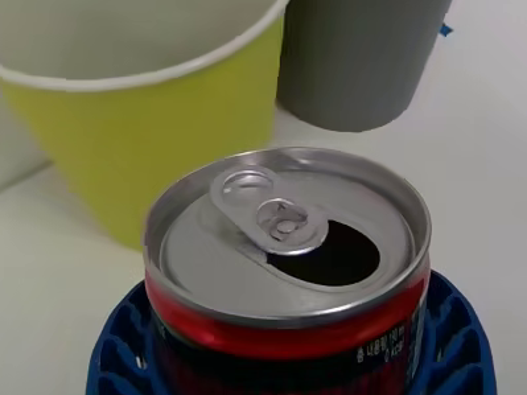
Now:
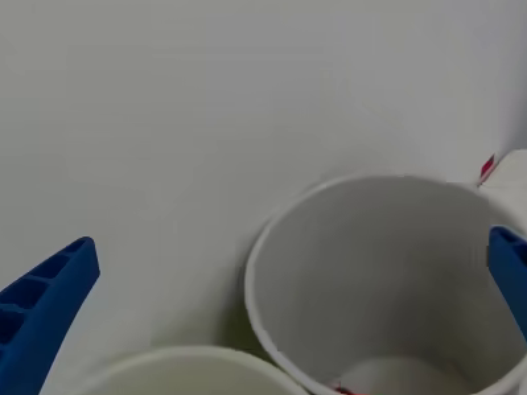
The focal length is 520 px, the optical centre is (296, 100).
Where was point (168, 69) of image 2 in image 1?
out of view
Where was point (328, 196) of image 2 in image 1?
out of view
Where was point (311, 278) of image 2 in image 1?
out of view
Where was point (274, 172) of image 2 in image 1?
out of view
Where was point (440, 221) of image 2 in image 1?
out of view
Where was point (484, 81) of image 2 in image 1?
out of view
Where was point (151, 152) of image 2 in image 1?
out of view
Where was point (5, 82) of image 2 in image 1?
out of view
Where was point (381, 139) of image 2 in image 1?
out of view
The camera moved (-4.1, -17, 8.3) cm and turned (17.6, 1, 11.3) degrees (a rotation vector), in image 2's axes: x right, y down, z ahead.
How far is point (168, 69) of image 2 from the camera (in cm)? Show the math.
Match in image 1: out of view, so can't triangulate
Estimated depth ~ 30.8 cm
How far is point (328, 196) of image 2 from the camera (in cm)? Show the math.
Match in image 1: out of view, so can't triangulate
Estimated depth ~ 44.4 cm
